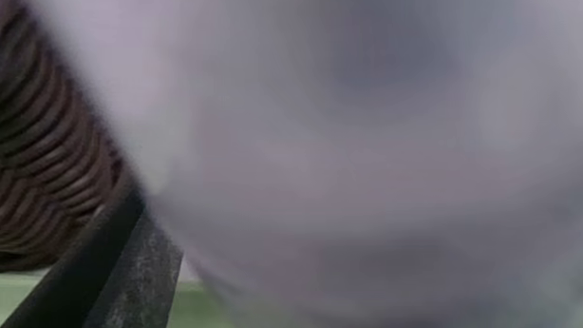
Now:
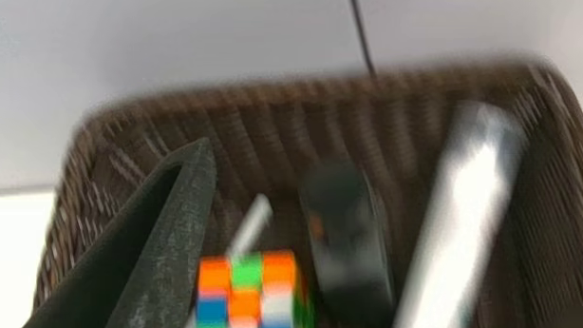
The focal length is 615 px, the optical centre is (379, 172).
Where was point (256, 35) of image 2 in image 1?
out of view
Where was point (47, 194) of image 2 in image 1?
out of view
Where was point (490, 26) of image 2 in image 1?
out of view
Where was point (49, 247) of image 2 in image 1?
out of view
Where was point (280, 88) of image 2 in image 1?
out of view
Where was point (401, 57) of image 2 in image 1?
out of view
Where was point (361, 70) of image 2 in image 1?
out of view
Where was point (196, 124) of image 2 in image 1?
out of view
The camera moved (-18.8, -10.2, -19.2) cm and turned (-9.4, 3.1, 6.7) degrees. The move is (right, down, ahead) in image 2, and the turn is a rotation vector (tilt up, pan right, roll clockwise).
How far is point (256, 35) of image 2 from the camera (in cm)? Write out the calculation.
Same point in image 1: out of view, so can't triangulate
Depth ≈ 35.0 cm
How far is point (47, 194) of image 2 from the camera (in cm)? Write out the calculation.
Same point in image 1: out of view, so can't triangulate
Depth ≈ 49.0 cm
